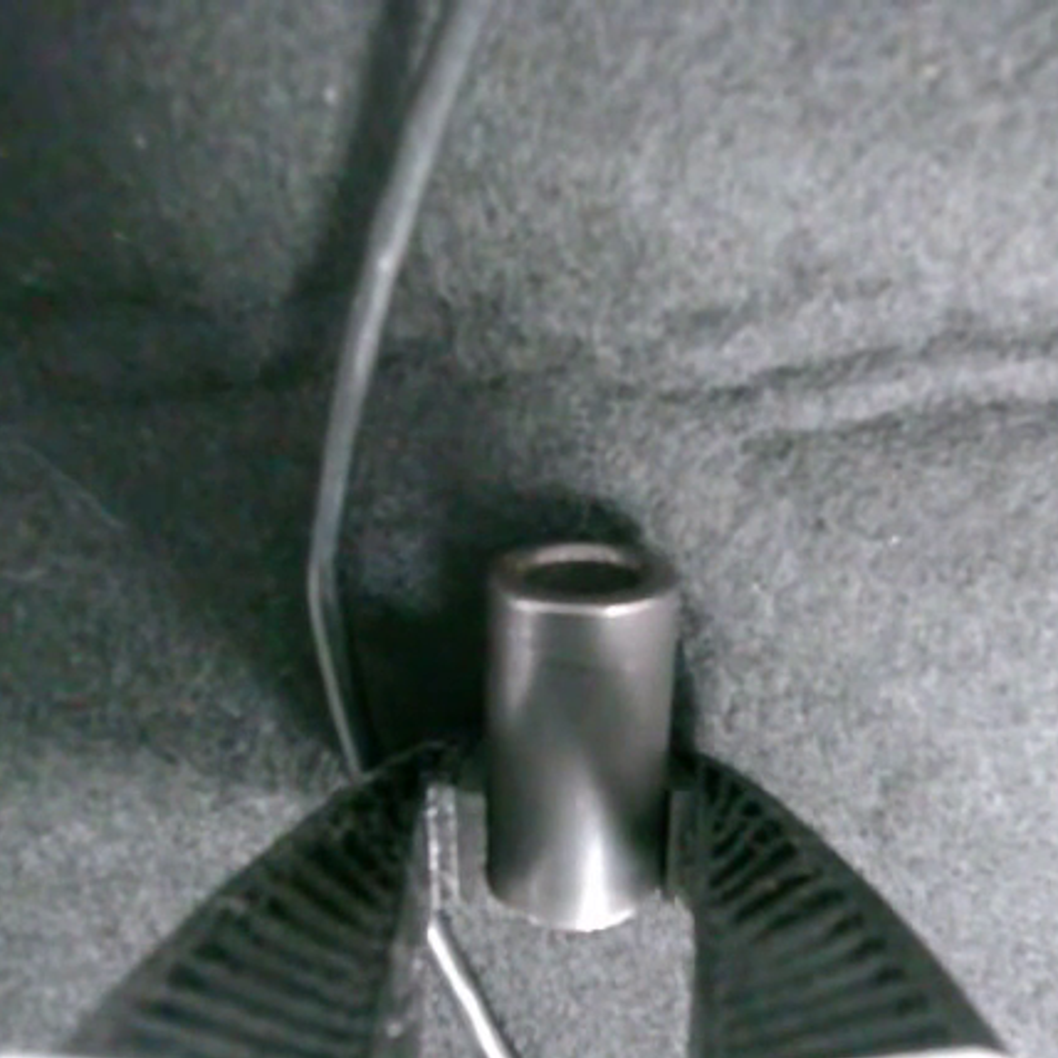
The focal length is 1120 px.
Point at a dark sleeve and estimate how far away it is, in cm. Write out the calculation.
Position in the image: (577, 720)
Endpoints: (485, 736), (671, 736)
Span in pixels = 671 - 485 = 186 px
Actual span ~ 2.1 cm
Depth = focal length * actual span / span in pixels = 1120 * 2.1 / 186 = 12.6 cm
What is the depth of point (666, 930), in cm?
16.5
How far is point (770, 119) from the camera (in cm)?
13.0
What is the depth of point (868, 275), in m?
0.136
